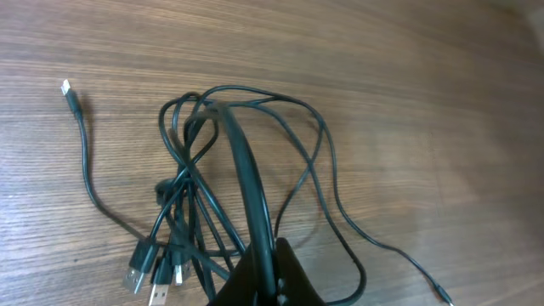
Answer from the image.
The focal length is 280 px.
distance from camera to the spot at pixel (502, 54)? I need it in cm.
about 52.7 cm
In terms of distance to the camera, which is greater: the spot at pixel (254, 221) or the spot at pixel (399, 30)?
the spot at pixel (399, 30)
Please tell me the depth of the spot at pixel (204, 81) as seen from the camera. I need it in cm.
about 25.8 cm
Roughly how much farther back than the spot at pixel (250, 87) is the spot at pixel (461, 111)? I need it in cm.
about 14.4 cm
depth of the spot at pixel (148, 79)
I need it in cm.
about 23.7 cm
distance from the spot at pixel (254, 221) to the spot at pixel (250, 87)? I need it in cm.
about 21.9 cm
